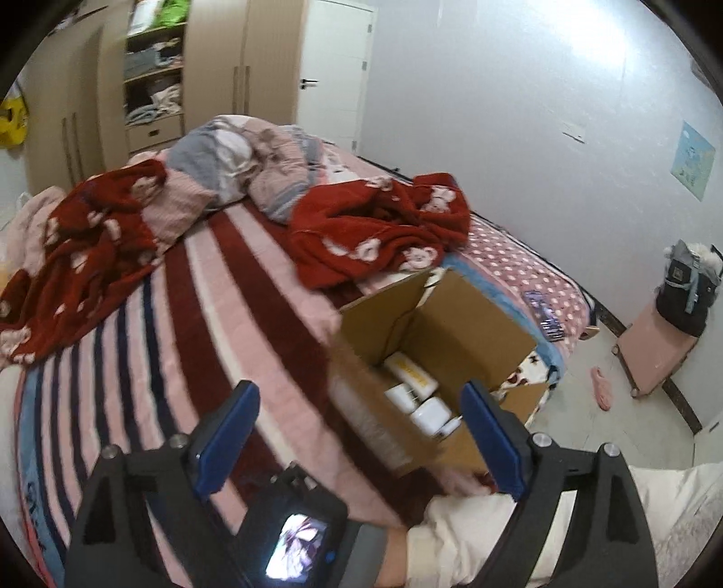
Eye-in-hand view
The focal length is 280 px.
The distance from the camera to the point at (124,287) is 47 cm.
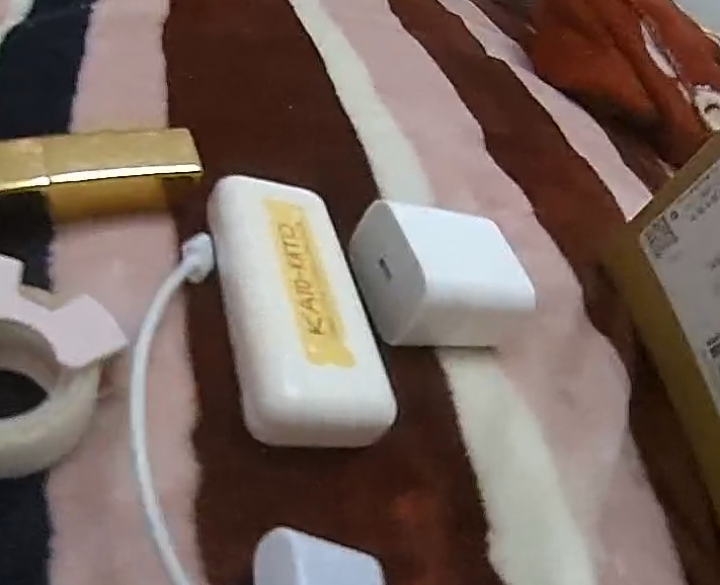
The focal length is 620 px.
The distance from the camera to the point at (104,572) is 10 cm.
